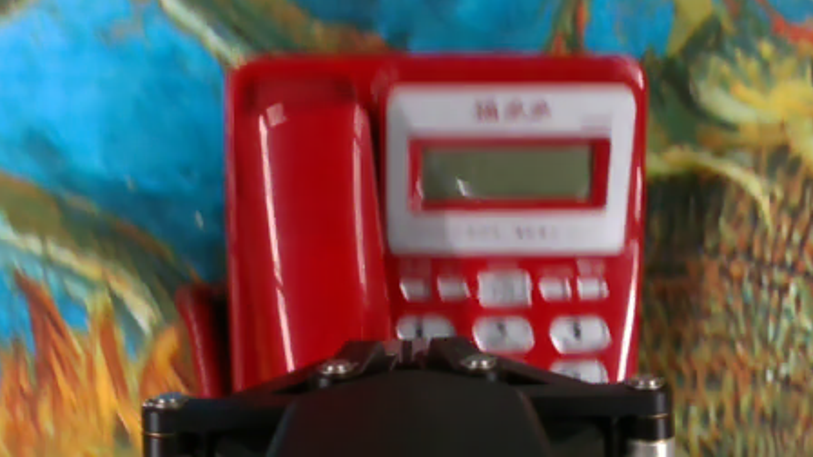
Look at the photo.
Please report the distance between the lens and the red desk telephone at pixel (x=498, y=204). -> 313 millimeters
